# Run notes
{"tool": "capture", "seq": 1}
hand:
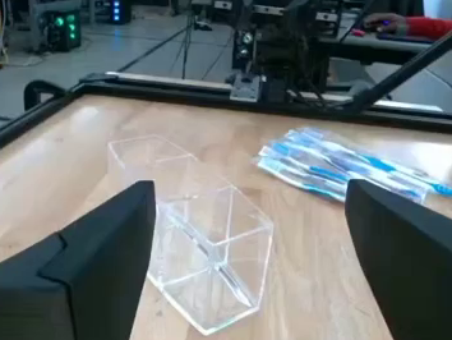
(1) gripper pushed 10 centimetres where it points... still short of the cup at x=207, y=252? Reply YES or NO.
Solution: YES
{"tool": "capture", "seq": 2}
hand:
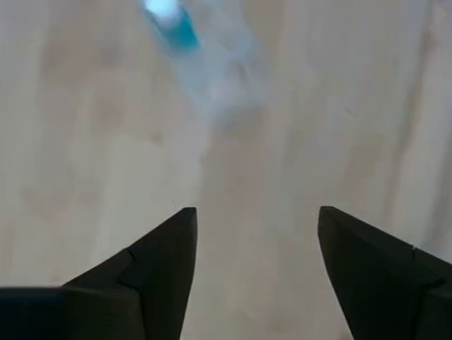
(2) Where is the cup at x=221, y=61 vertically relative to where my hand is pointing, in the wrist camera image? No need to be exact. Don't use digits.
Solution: four centimetres up
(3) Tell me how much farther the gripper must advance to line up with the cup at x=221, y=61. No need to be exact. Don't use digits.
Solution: twenty-four centimetres
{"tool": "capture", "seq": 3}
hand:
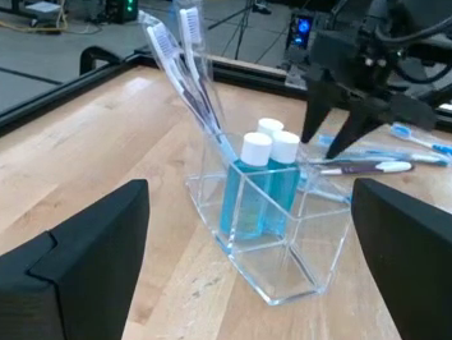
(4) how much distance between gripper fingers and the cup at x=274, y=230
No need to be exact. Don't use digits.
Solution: twenty-seven centimetres
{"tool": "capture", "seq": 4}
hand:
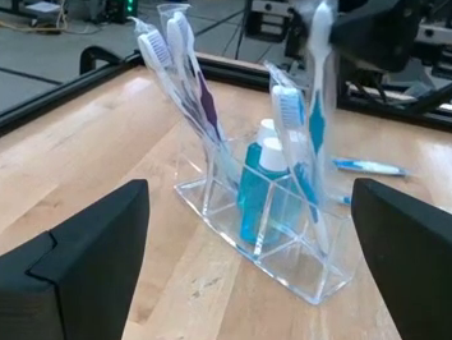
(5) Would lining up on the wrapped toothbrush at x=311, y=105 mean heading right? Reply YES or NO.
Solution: YES
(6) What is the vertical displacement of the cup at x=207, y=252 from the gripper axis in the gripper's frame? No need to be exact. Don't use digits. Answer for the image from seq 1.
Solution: eighteen centimetres down
